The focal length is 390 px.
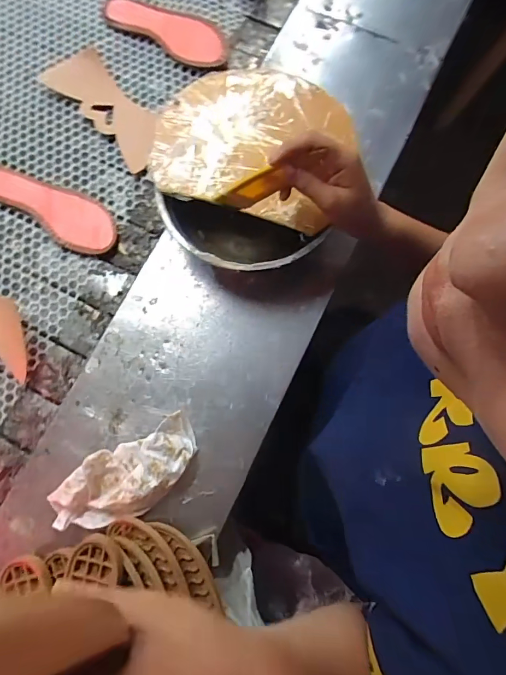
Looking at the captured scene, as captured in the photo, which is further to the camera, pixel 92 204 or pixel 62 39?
pixel 62 39

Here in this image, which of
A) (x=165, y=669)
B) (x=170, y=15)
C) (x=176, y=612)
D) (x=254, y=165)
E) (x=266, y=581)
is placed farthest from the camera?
(x=266, y=581)

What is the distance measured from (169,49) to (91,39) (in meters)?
0.12

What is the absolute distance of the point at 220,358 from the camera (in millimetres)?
475

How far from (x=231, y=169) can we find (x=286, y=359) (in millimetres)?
232

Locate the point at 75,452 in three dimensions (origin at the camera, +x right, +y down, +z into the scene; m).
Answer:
(-0.206, 0.134, 0.450)

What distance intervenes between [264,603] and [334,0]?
983 millimetres

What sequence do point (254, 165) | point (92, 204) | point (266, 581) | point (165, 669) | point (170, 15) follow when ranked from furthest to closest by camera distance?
point (266, 581)
point (170, 15)
point (92, 204)
point (254, 165)
point (165, 669)

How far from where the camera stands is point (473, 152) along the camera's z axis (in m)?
1.59

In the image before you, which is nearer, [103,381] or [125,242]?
[103,381]

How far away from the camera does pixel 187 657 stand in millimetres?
211

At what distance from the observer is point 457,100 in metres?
1.39

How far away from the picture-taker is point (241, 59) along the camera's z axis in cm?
60.5

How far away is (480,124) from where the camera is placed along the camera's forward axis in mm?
1499

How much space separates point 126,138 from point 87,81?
120mm

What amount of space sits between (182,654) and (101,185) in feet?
1.83

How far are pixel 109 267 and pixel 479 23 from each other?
135.4 centimetres

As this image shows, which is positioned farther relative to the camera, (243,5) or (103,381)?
(243,5)

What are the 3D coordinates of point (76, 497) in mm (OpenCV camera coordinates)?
(-190, 172, 418)

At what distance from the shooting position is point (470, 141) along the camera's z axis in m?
1.55

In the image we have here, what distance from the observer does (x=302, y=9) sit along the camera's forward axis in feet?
1.97

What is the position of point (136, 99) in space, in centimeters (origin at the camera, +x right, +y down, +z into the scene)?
(-17.8, -36.3, 59.1)

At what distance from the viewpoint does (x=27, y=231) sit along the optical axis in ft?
1.79
